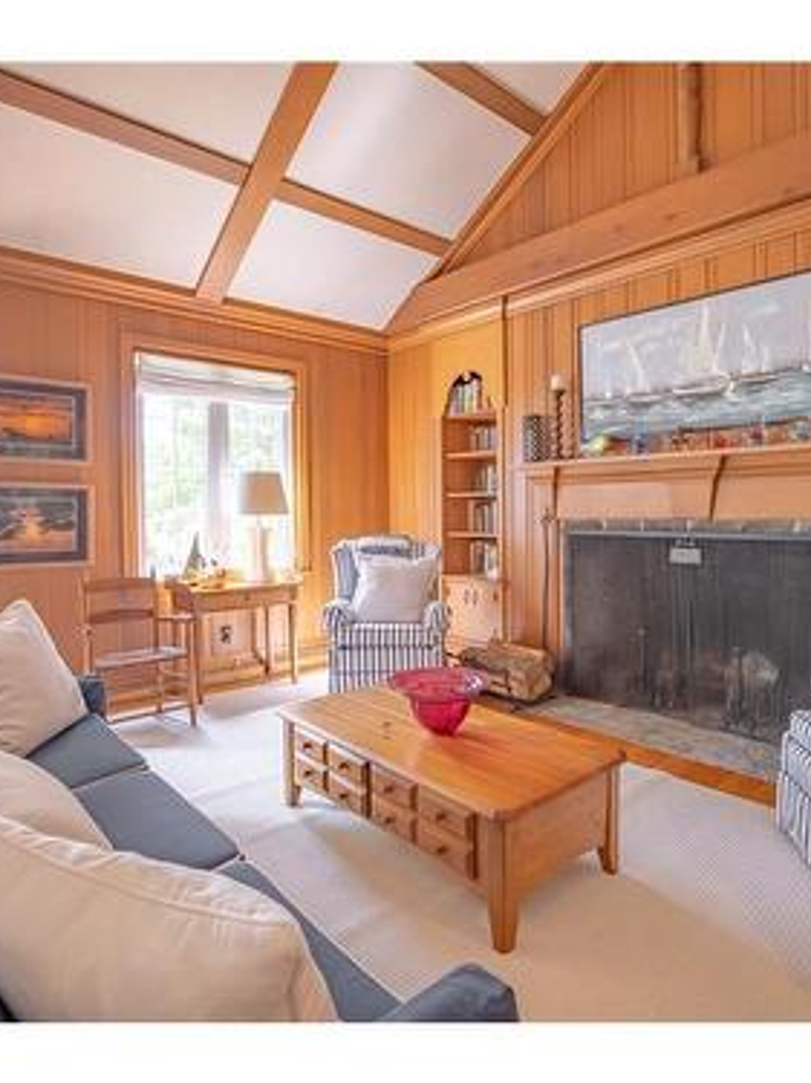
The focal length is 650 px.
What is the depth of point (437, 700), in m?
2.24
